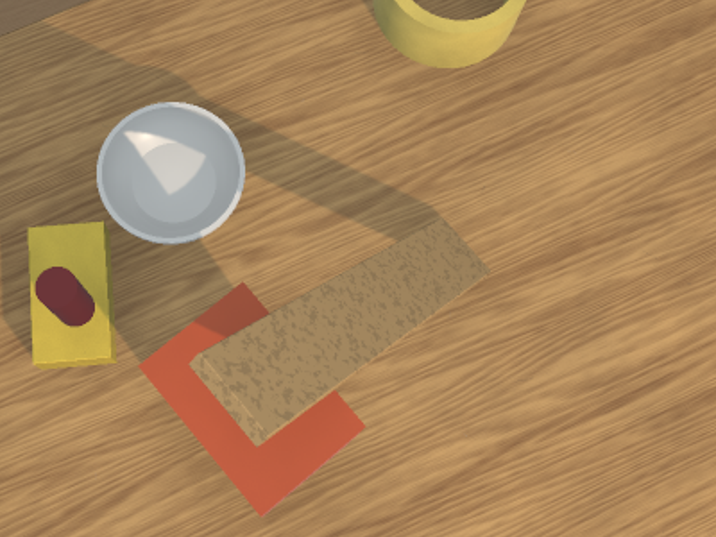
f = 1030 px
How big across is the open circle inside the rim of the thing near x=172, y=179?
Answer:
81 millimeters.
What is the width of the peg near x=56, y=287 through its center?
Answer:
22 millimeters.
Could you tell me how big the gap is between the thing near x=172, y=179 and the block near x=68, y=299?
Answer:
5 millimeters.
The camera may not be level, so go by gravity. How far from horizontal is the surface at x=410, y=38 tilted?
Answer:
90 degrees.
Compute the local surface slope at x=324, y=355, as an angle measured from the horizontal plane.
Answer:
46 degrees.
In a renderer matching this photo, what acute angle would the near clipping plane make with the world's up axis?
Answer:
76 degrees.
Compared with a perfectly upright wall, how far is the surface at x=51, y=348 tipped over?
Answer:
90 degrees.
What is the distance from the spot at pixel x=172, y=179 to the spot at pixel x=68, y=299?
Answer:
125 millimeters.
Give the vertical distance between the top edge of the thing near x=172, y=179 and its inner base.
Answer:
20 millimeters.
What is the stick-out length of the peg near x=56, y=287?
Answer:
54 millimeters.
